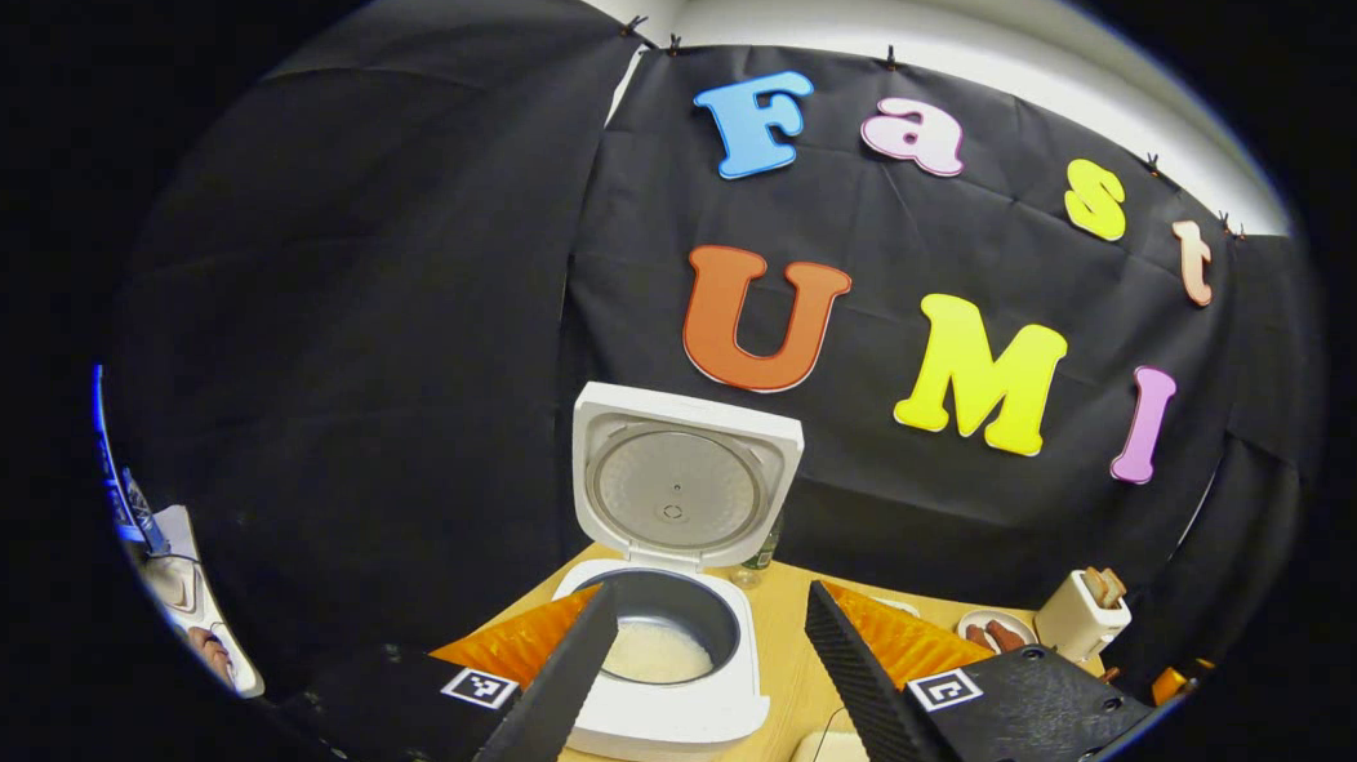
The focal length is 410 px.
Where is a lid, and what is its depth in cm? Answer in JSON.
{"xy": [683, 462], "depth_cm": 39.7}
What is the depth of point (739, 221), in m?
0.71
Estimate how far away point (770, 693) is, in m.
0.42
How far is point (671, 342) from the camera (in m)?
0.78
